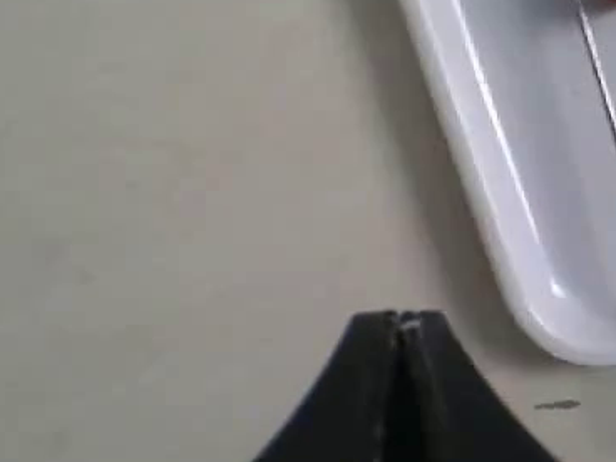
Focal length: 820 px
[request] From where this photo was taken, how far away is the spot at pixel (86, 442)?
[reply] Roughly 267 millimeters from the viewpoint.
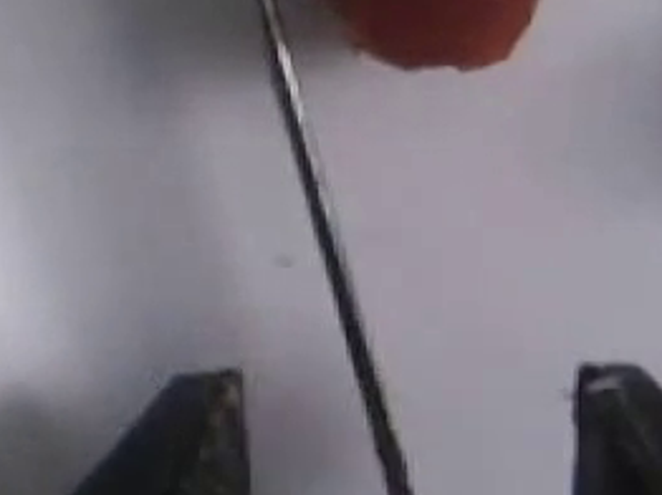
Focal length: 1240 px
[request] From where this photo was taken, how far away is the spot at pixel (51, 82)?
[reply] Roughly 121 millimeters from the viewpoint.
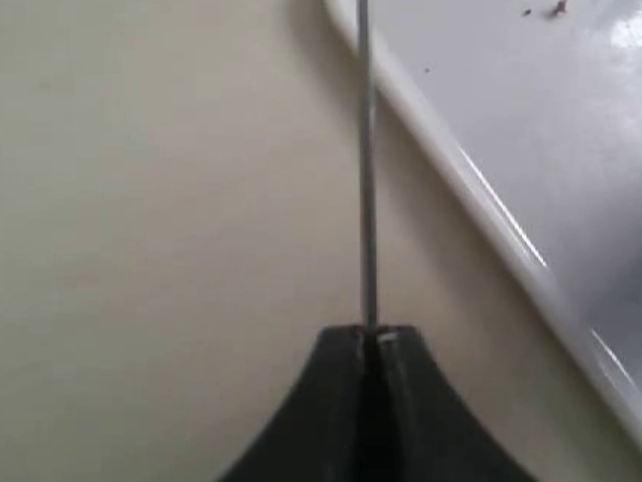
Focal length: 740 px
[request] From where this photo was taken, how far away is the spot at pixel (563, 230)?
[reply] Roughly 285 millimeters from the viewpoint.
